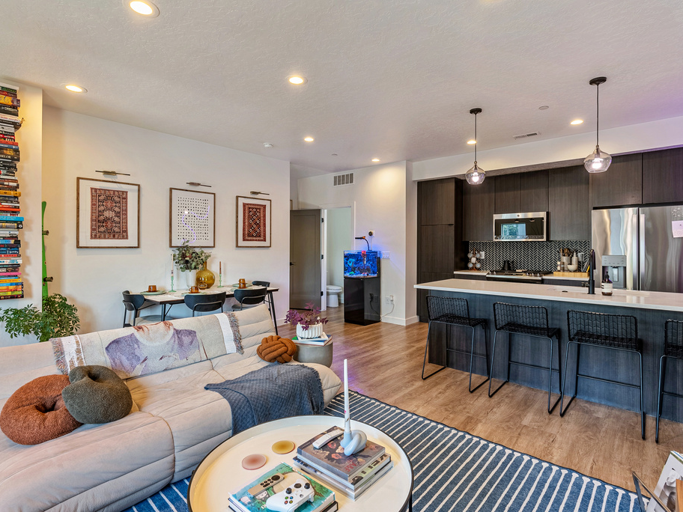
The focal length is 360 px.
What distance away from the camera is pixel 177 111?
385cm

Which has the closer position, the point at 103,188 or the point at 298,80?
the point at 298,80

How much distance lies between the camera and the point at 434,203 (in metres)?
5.98

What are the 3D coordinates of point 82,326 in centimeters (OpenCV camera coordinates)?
(-285, 78, 402)

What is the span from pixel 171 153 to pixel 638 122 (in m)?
5.65

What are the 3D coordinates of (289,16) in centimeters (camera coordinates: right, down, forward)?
(-32, -150, 223)

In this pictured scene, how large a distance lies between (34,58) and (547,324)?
15.1 feet

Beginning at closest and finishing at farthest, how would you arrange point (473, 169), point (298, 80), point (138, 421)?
point (138, 421) < point (298, 80) < point (473, 169)

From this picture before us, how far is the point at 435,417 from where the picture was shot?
2.68 m

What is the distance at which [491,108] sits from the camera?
11.9 feet

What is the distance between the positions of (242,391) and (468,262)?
4809 mm

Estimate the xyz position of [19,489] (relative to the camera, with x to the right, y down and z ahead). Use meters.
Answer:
(-1.23, 0.90, 1.40)

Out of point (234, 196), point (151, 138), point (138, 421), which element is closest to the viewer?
point (138, 421)

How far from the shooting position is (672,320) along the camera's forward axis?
2409 mm

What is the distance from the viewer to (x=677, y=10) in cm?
208

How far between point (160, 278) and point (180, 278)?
0.24 meters

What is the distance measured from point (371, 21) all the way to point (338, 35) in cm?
26

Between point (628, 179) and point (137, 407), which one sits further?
point (628, 179)

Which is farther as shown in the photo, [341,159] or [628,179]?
[341,159]

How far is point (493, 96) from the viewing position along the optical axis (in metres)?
3.35

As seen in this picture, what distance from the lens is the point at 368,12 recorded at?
7.15ft

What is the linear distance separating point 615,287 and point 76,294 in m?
6.24

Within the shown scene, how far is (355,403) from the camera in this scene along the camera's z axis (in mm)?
2922
